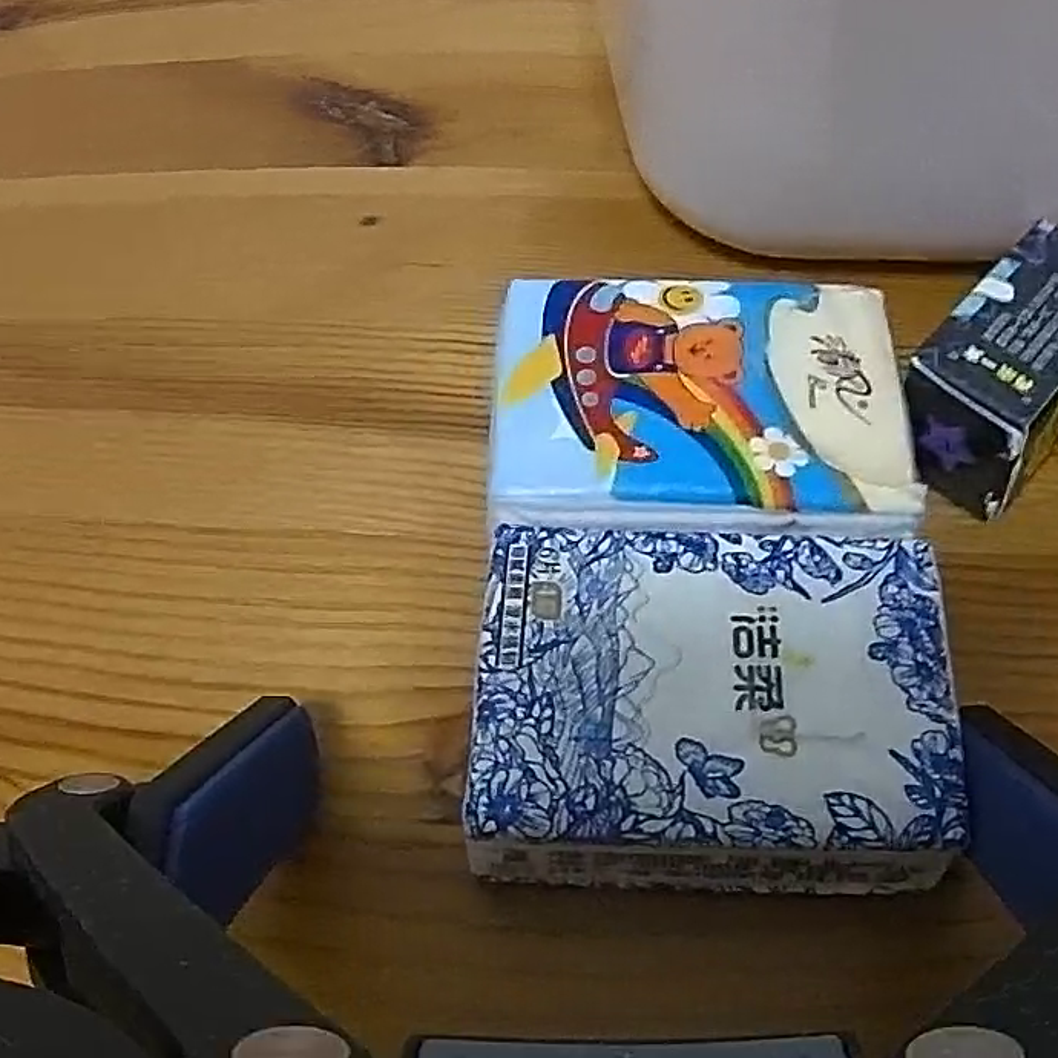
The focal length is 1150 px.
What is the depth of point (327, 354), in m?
0.21
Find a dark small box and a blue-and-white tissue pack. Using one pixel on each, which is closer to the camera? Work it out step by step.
Dark small box: pixel (1017, 365), depth: about 18.0 cm
Blue-and-white tissue pack: pixel (710, 703), depth: about 14.4 cm
Compare the depths: 14.4 < 18.0
Answer: blue-and-white tissue pack
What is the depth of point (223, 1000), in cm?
6.5
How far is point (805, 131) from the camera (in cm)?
19.1
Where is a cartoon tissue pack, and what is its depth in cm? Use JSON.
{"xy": [695, 396], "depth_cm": 17.5}
